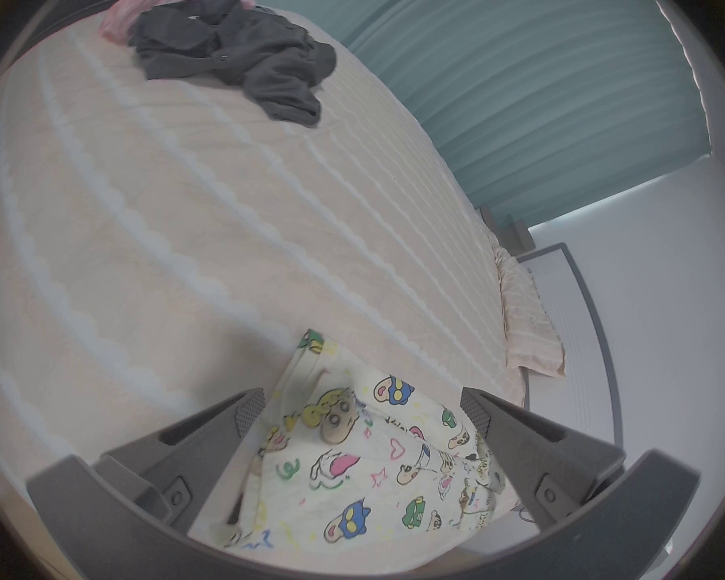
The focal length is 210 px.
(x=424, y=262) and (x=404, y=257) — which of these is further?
(x=424, y=262)

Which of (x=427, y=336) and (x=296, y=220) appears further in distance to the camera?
(x=427, y=336)

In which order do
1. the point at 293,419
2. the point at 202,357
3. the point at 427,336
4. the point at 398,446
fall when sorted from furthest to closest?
1. the point at 427,336
2. the point at 398,446
3. the point at 293,419
4. the point at 202,357

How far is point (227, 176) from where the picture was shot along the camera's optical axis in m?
0.162

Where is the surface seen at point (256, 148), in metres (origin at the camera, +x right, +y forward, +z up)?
(-0.119, 0.193, 0.160)

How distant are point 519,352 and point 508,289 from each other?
0.297 m

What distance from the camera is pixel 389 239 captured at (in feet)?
1.038

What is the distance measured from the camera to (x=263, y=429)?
127mm

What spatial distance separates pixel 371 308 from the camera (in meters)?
0.242

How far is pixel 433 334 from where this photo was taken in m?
0.324

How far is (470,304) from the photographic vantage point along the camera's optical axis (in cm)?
49.5

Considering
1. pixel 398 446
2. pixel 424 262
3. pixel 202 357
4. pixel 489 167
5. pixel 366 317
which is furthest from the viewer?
pixel 489 167

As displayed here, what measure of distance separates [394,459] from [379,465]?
0.92 inches

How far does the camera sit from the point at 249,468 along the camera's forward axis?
0.356ft

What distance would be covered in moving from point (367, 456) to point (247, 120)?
38.1cm

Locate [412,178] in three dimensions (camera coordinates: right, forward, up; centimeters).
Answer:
(12.8, 48.9, 28.3)

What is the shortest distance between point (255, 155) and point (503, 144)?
150.7cm

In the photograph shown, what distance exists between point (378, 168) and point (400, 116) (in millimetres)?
579

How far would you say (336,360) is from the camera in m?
0.186

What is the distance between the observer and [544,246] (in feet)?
3.863

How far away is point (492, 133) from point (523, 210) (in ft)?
2.219

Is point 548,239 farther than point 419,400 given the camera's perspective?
Yes

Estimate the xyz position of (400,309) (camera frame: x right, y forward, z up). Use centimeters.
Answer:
(5.2, 28.2, -2.7)
